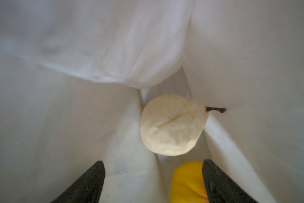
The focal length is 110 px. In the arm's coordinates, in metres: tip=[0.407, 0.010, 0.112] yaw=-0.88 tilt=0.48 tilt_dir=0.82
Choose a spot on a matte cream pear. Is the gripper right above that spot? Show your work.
Matte cream pear: pixel (172, 125)
Spot straight below the gripper: (154, 150)
Error right in the picture ≈ 0.019 m
Error up in the picture ≈ 0.027 m
Picture right, in the arm's axes = (cos(yaw), sin(yaw)) = (cos(-0.88), sin(-0.88)) = (0.637, -0.771)
Picture up, in the arm's axes = (-sin(yaw), cos(yaw)) = (0.771, 0.637)
Move = error right · picture right + error up · picture up = 0.019 · (0.637, -0.771) + 0.027 · (0.771, 0.637) = (0.033, 0.003) m
New position = tip + move = (0.407, 0.010) + (0.033, 0.003) = (0.440, 0.013) m
Distance to move = √(0.033² + 0.003²) = 0.033 m
Lined up (within 0.02 m)? 0.033 ≥ 0.02, so no
